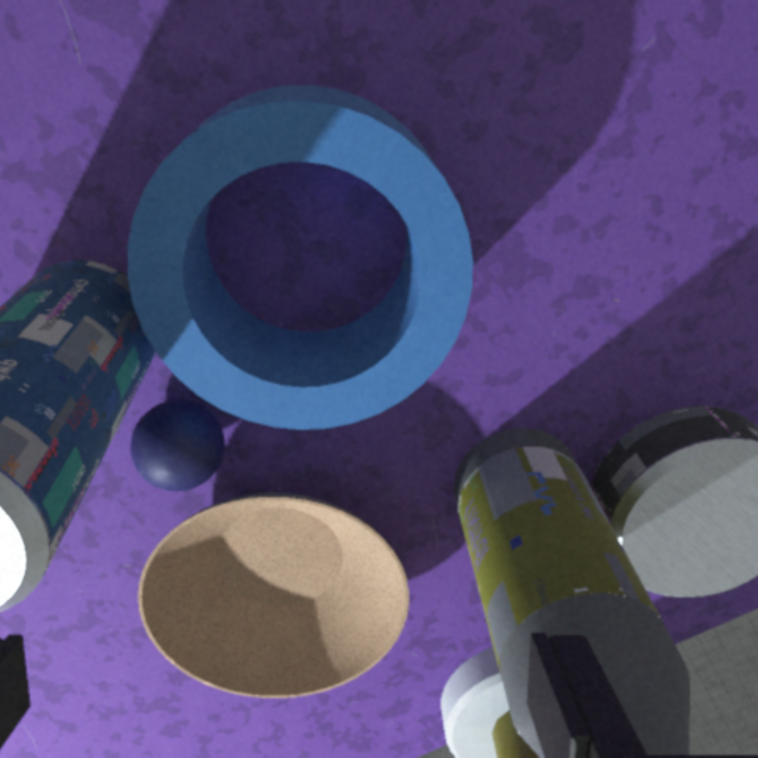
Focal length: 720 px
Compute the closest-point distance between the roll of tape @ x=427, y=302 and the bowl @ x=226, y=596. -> 40 millimetres
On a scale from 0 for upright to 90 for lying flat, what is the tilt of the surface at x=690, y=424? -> 0°
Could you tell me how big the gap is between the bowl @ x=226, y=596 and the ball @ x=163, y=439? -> 9 millimetres
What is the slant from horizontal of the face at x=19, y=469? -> 90°
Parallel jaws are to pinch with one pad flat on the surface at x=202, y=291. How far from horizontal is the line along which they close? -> 0°
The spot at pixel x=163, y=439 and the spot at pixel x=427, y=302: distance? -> 114 millimetres
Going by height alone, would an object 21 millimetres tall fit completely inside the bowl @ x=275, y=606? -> yes
